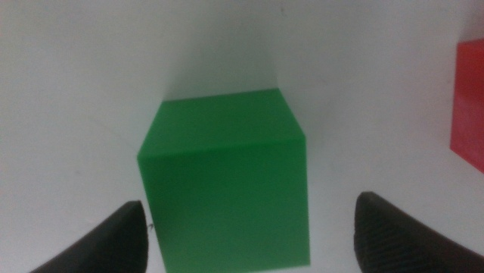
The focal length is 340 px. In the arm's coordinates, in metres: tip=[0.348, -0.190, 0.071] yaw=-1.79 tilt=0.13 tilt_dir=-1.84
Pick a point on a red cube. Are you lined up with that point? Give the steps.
Red cube: pixel (467, 114)
Where the gripper would land: (253, 225)
Gap right in the image: about 0.096 m
Gap up in the image: about 0.025 m
Image right, in the arm's axes = (cos(yaw), sin(yaw)) = (cos(-1.79), sin(-1.79)) = (-0.217, -0.976)
Image up, in the arm's axes = (-sin(yaw), cos(yaw)) = (0.976, -0.217)
Move = gap right * image right + gap up * image up = 0.096 * (-0.217, -0.976) + 0.025 * (0.976, -0.217) = (0.004, -0.099) m
Target = tip + move = (0.348, -0.190) + (0.004, -0.099) = (0.352, -0.289) m
Distance to move = sqrt(0.004^2 + (-0.099)^2) = 0.099 m
Lined up (within 0.02 m)? 0.099 >= 0.02, so no
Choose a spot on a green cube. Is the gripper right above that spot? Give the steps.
Green cube: pixel (222, 154)
Where the gripper would land: (253, 225)
Gap right in the image: about -0.010 m
Gap up in the image: about 0.032 m
Image right, in the arm's axes = (cos(yaw), sin(yaw)) = (cos(-1.79), sin(-1.79)) = (-0.217, -0.976)
Image up, in the arm's axes = (-sin(yaw), cos(yaw)) = (0.976, -0.217)
Move = gap right * image right + gap up * image up = -0.010 * (-0.217, -0.976) + 0.032 * (0.976, -0.217) = (0.033, 0.003) m
Target = tip + move = (0.348, -0.190) + (0.033, 0.003) = (0.381, -0.187) m
Distance to move = sqrt(0.033^2 + 0.003^2) = 0.033 m
Lined up (within 0.02 m)? 0.033 >= 0.02, so no
